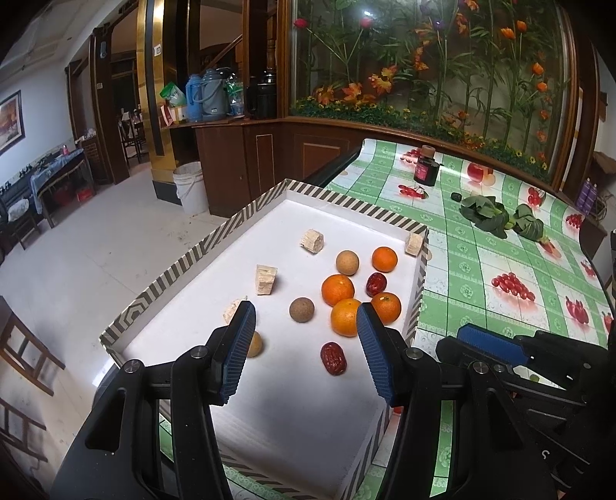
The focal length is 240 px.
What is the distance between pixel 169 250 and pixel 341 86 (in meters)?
1.508

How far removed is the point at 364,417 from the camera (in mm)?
145

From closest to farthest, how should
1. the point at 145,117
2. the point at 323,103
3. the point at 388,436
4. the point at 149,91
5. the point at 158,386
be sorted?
the point at 158,386
the point at 388,436
the point at 323,103
the point at 149,91
the point at 145,117

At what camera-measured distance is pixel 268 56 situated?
3.848ft

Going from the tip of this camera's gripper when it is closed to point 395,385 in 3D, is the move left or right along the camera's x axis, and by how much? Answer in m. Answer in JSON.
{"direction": "right", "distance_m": 0.029}

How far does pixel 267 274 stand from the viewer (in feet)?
0.715

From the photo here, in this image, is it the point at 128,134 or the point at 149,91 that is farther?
the point at 128,134

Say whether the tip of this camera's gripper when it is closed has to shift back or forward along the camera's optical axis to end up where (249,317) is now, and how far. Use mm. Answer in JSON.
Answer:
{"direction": "back", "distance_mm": 24}

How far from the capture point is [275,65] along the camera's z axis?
1169mm

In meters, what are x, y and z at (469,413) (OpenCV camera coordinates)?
(0.051, 0.050, 0.047)

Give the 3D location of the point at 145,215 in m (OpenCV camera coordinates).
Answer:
(-1.461, -0.331, 1.798)

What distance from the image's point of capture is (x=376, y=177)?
1.665ft

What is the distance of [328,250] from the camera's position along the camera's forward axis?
292 mm

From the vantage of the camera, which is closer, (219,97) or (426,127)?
(426,127)

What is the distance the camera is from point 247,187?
1502mm

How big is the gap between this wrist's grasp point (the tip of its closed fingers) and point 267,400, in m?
0.088

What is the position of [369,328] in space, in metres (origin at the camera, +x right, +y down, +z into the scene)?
(0.028, 0.034, 0.100)

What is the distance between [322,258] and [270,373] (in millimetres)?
150

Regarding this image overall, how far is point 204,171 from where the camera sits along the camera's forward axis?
1.536 m

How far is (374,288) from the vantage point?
0.234m

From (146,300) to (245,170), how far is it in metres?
1.385

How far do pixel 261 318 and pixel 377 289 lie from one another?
0.390ft

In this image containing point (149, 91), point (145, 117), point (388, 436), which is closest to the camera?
point (388, 436)

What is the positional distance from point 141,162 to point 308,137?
11.236 ft

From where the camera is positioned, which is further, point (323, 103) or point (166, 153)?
point (166, 153)

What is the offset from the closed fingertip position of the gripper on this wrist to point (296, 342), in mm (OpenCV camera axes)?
(-8, 45, 67)

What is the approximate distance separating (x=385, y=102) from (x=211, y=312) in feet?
4.513
